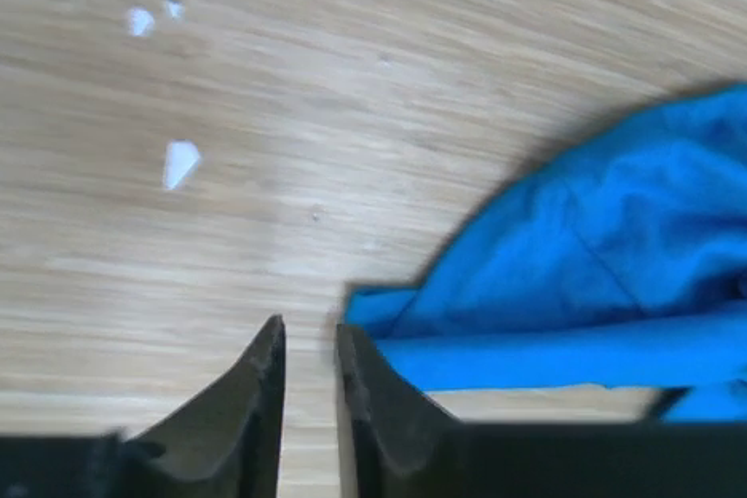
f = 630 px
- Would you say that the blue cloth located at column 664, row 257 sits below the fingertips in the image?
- No.
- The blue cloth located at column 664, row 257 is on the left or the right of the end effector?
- From what I can see, right.
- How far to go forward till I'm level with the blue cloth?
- About 0.07 metres along the axis.
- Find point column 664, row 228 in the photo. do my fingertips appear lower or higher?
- In the photo, the fingertips appear lower than point column 664, row 228.
